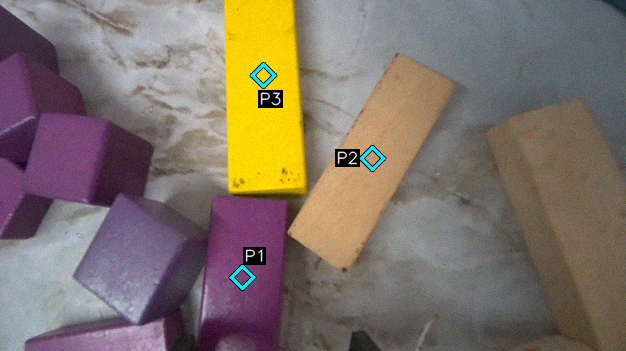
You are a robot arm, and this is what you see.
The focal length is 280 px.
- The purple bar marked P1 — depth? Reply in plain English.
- I'd say 0.100m.
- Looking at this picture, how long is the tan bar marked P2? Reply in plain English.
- I'd put the tan bar marked P2 at 0.075m.
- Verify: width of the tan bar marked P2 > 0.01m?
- yes
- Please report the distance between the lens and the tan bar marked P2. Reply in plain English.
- Maybe 0.099m.
